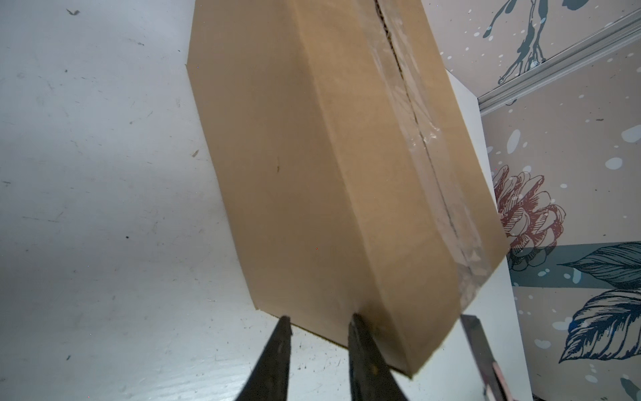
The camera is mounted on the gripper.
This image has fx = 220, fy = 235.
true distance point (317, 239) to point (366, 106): 0.060 meters
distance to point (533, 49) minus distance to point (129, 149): 0.387 meters
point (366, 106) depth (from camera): 0.098 meters
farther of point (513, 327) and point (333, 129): point (513, 327)
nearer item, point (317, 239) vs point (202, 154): point (317, 239)
